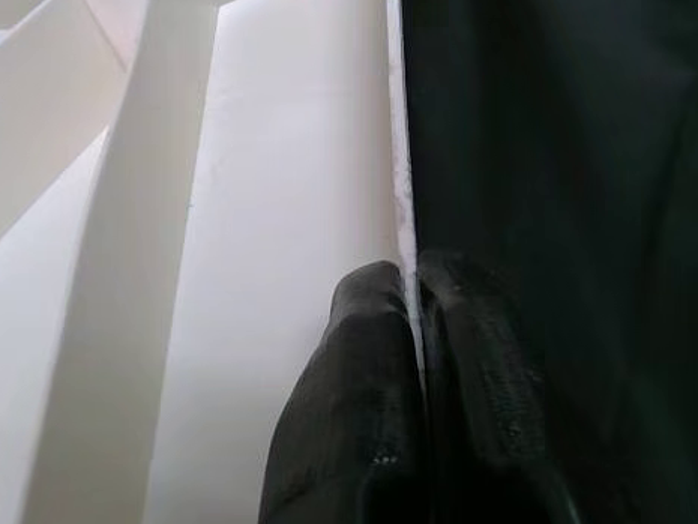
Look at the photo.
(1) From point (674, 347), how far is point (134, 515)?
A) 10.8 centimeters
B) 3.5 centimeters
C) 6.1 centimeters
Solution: A)
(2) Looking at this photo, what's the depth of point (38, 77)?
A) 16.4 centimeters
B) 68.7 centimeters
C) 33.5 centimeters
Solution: A)
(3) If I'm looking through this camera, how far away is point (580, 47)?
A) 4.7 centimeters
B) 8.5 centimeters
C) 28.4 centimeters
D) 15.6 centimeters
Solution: D)
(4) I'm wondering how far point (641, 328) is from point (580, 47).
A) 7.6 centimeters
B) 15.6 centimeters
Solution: A)
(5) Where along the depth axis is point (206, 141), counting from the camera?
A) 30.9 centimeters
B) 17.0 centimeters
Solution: B)
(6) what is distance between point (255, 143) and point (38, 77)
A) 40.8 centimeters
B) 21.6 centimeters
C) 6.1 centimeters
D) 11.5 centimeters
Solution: C)
